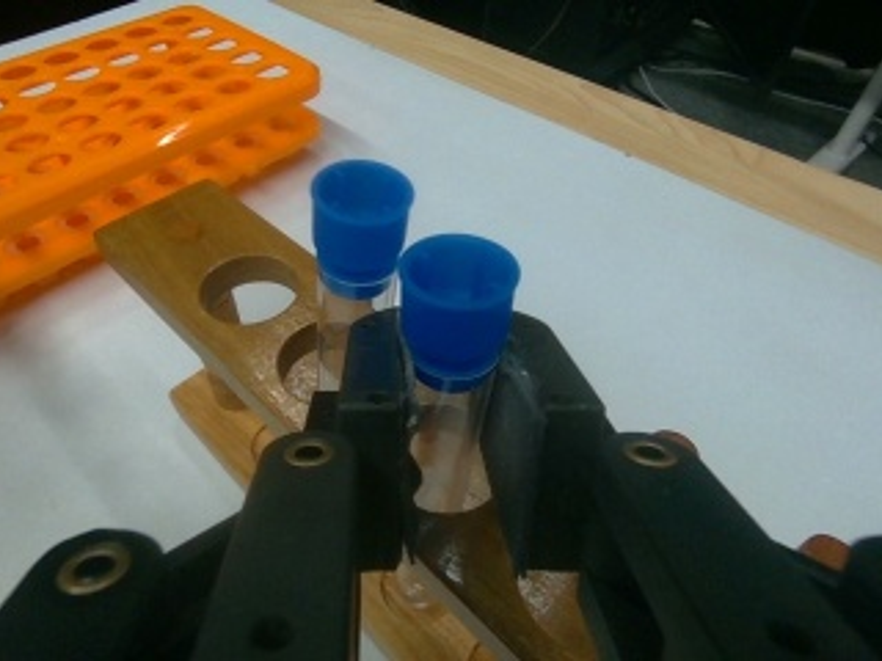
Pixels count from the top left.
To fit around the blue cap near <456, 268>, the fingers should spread 1.3 cm.
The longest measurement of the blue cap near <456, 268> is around 2.0 cm.
